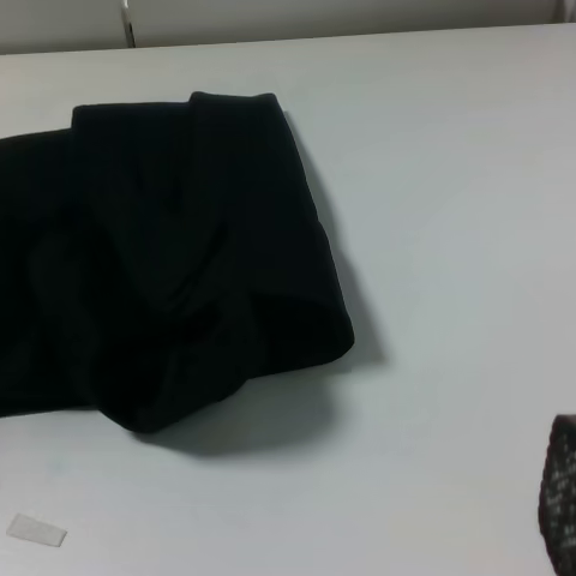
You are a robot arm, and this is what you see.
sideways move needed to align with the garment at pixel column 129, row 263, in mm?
left 61
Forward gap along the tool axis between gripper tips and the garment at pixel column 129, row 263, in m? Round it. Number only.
0.33
